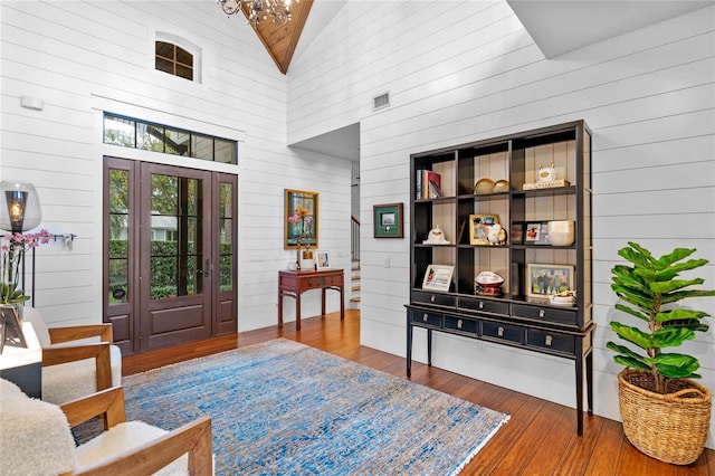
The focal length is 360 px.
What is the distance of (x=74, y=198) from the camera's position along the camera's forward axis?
3812 mm

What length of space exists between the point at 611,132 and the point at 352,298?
4.77 metres

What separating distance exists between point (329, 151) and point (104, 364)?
177 inches

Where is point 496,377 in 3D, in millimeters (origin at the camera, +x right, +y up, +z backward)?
(1283, -1283, -3355)

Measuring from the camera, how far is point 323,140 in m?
5.44

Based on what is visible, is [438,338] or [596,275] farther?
[438,338]

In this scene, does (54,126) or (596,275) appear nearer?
(596,275)

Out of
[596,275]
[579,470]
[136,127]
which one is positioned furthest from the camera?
[136,127]

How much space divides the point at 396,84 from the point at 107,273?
3888 mm

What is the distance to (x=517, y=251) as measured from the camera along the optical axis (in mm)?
3129

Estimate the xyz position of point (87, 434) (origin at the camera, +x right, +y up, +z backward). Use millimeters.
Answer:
(-1852, -1346, -2496)

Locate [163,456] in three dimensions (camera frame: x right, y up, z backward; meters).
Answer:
(-0.70, -0.78, -1.31)

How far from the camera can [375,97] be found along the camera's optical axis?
4387 mm

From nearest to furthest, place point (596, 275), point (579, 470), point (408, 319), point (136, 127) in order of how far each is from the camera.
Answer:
point (579, 470), point (596, 275), point (408, 319), point (136, 127)

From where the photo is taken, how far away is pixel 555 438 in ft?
8.14

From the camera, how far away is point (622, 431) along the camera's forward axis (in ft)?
8.35

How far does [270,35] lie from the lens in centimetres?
536

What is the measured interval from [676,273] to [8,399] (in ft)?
9.96

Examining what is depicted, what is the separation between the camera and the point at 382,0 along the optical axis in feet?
14.1

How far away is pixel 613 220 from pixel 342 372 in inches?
105

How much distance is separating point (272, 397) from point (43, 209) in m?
2.96

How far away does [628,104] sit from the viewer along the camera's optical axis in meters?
2.69

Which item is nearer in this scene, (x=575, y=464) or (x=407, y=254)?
(x=575, y=464)
